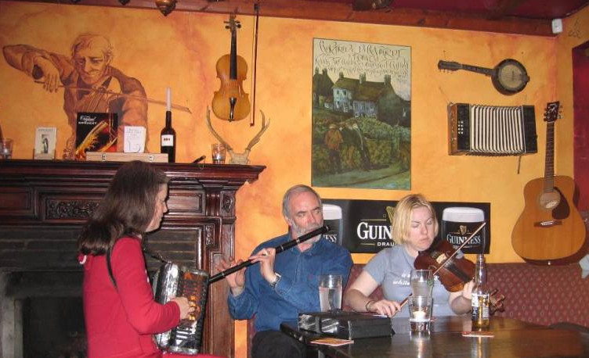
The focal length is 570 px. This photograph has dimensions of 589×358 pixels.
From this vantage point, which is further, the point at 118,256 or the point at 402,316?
the point at 402,316

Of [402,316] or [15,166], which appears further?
[15,166]

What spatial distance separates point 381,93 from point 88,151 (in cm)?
222

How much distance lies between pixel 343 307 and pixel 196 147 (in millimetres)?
1569

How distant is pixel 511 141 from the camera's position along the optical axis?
4.54 meters

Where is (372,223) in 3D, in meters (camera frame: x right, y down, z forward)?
(0.60, 0.34, 4.34)

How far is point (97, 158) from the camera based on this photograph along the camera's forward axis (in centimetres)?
377

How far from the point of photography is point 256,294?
3449mm

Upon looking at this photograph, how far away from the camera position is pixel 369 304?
2.73 meters

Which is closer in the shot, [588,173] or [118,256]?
[118,256]

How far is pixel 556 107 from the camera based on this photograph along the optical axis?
4.41m

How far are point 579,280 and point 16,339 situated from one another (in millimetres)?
3975

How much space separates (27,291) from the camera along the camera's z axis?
12.9 ft

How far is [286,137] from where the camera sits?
4305mm

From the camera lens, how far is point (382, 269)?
3184 mm

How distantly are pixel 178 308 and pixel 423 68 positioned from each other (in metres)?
2.98

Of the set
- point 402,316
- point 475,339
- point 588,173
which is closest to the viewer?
point 475,339

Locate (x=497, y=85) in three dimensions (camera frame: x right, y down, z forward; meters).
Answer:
(1.65, -0.76, 4.60)

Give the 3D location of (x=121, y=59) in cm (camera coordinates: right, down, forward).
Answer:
(-126, -87, 413)

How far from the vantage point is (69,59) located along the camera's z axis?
161 inches

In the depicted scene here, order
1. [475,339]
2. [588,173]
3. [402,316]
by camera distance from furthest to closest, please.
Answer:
1. [588,173]
2. [402,316]
3. [475,339]

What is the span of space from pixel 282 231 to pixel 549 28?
2.76 metres

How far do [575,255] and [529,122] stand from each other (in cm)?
112
